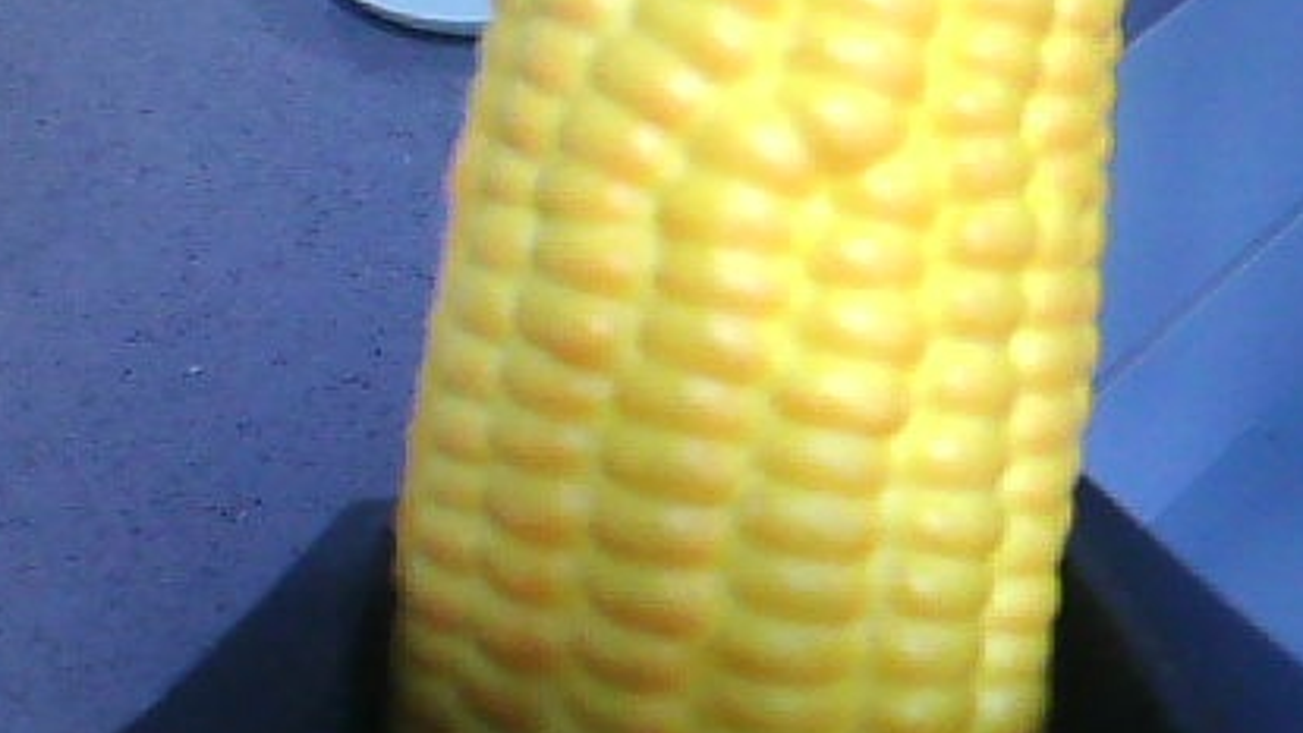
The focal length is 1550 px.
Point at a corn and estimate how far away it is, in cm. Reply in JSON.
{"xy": [763, 350], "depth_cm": 9.1}
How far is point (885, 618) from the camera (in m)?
0.092
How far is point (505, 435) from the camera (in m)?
0.096
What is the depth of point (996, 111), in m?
0.096
